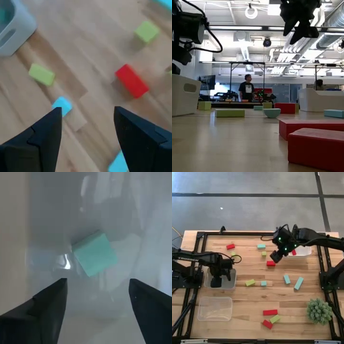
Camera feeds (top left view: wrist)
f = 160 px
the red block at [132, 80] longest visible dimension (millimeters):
62
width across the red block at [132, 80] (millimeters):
32
